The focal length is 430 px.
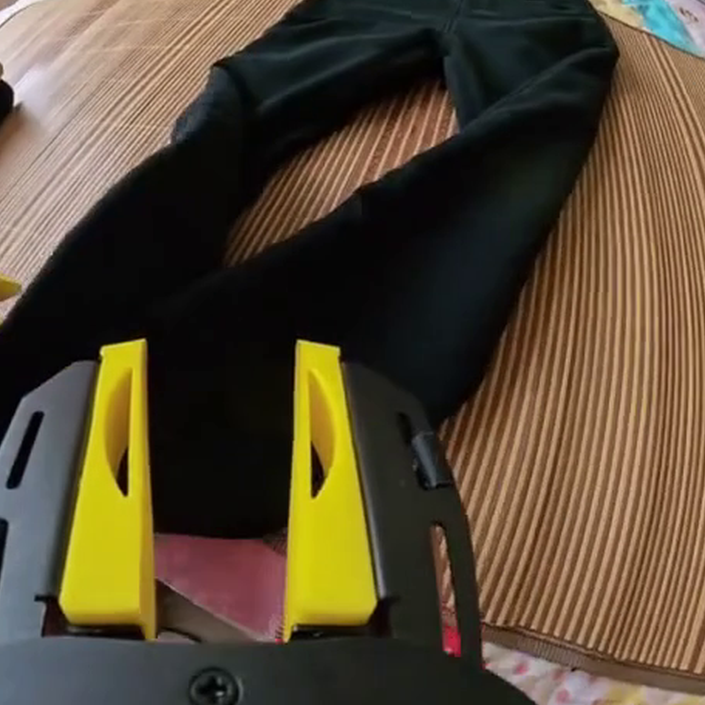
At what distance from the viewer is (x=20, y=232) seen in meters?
0.383

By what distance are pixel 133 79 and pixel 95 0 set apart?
51.1cm

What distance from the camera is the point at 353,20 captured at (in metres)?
0.517

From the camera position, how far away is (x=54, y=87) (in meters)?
0.511

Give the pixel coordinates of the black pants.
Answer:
(398,220)

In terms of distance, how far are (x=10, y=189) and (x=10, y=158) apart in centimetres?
8.1

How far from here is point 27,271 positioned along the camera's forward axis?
35.9 cm

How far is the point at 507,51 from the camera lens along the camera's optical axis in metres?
0.486

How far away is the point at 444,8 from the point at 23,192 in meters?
0.669

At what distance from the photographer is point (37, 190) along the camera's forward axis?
1.346ft

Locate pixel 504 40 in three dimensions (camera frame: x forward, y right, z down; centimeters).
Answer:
(49.6, 23.9, -40.8)

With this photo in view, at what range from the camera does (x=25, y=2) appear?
75.9 centimetres

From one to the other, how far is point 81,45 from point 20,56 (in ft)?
0.640

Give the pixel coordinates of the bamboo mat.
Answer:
(677,343)

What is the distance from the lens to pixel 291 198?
384 millimetres

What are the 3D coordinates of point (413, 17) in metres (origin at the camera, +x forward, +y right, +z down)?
(0.526, 0.125, -0.474)
